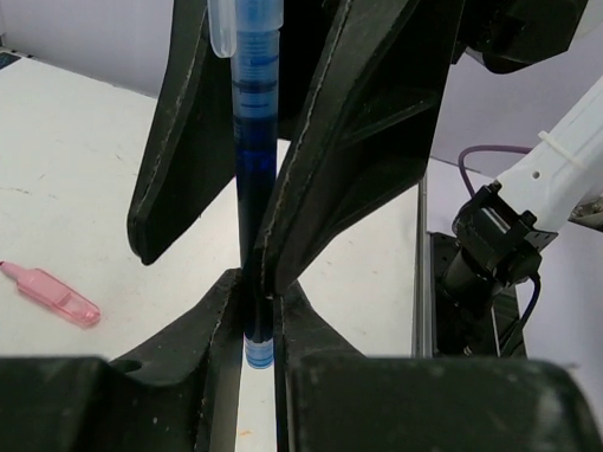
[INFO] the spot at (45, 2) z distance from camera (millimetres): 720
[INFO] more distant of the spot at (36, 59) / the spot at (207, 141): spot at (36, 59)
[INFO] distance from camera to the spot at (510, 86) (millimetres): 688
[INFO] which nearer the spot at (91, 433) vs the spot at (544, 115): spot at (91, 433)
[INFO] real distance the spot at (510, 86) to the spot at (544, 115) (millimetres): 70
